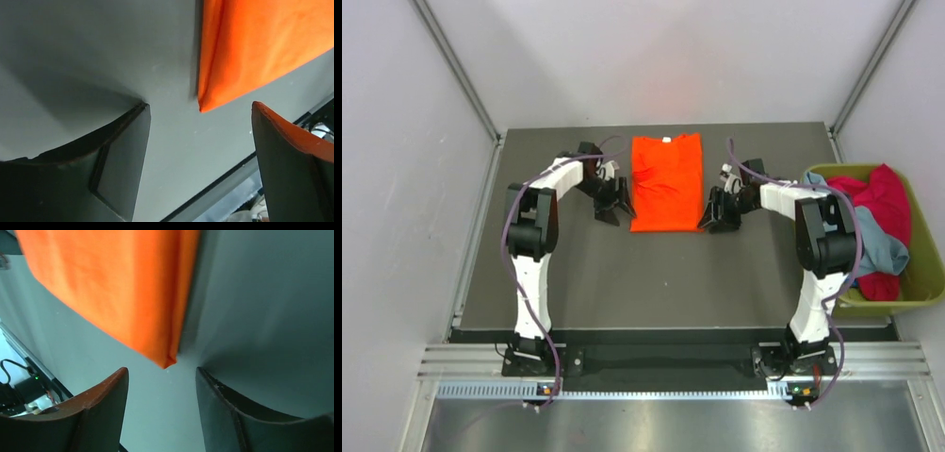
Measure the sideways offset of the shirt located at 290,6 from the jaws. Report lengths in m.
Answer:
right by 0.055
